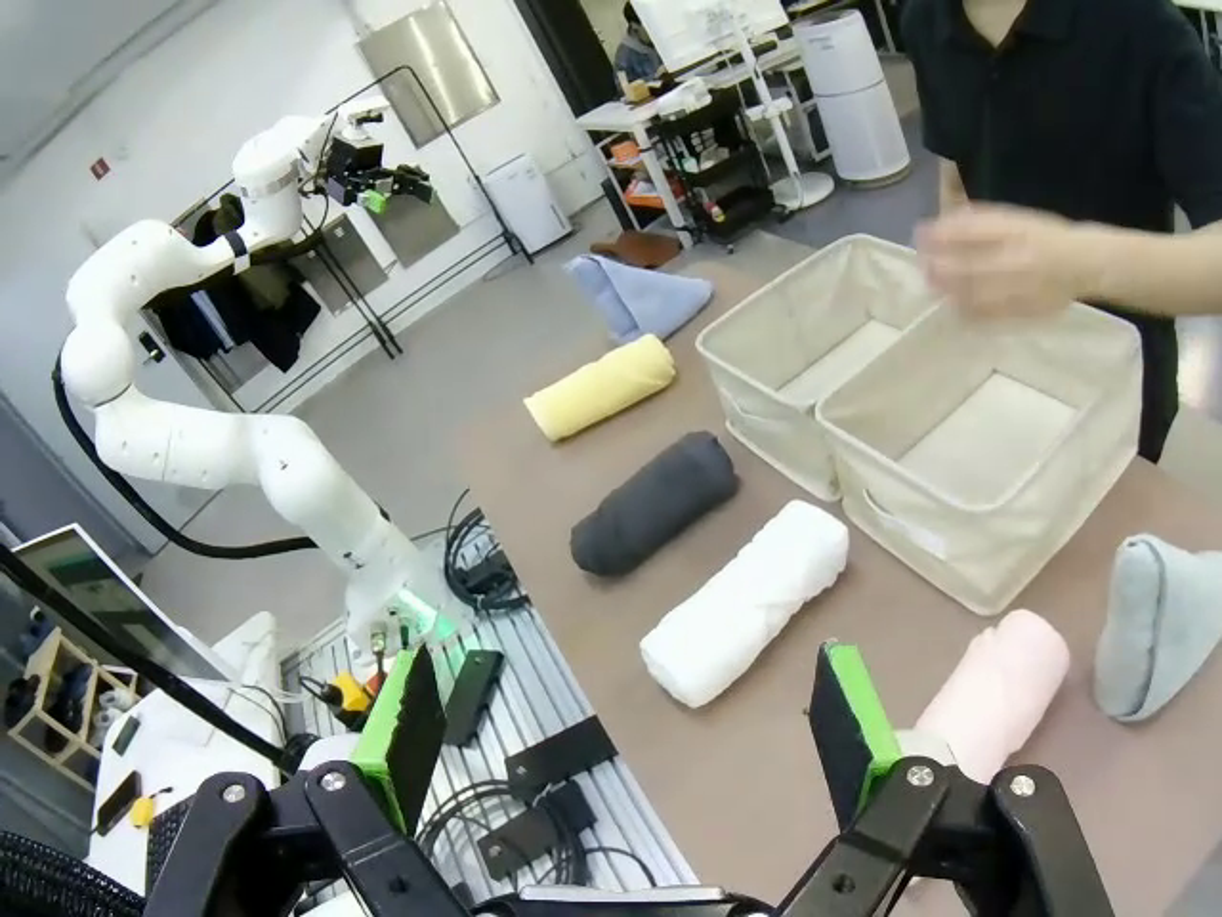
Could a parallel gripper set to 2 inches close around the white roll near (745, 602)? Return a boolean.
=> false
I'd like the real length of the white roll near (745, 602), please. (in inches) Just the number.
=> 8.7
What's the range from the camera to the white roll near (745, 602)? (in inches) Just the number.
=> 23.9
